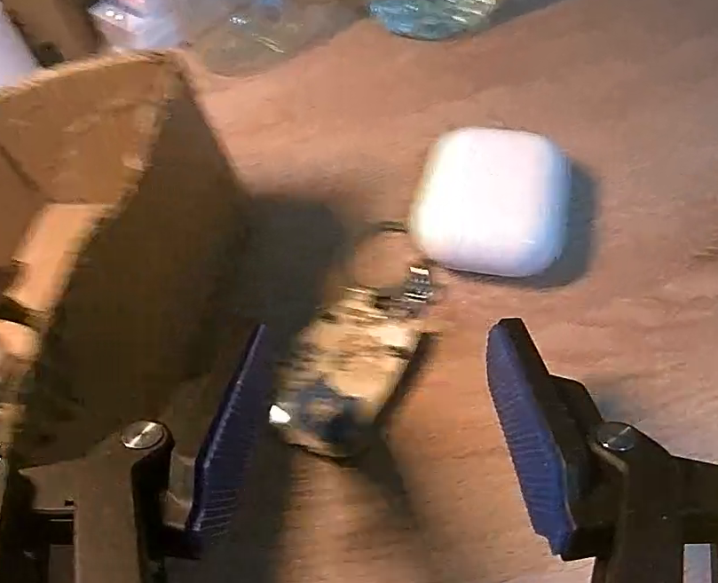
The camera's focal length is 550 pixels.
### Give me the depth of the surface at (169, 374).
Approx. 150 millimeters

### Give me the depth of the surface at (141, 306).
Approx. 133 millimeters

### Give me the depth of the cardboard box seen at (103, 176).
Approx. 198 millimeters

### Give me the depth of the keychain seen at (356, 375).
Approx. 152 millimeters

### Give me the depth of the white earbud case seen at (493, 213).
Approx. 154 millimeters

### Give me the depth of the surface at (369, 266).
Approx. 177 millimeters

